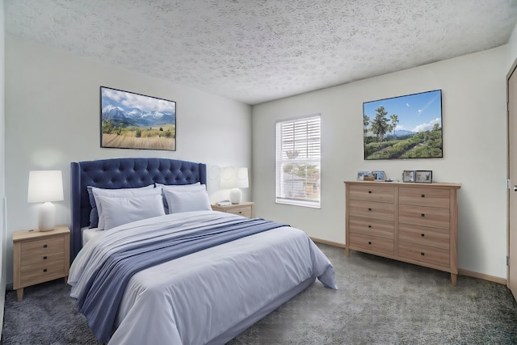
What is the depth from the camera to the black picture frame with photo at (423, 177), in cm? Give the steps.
Edges: (414, 176), (432, 176)
Physical size across the line of sight ≈ 22.3 cm
Size in the image = 432 - 414 = 18 px
Focal length ≈ 250 px
Depth = focal length × physical size / size in the image = 250 × 22.3 / 18 = 309.7 cm
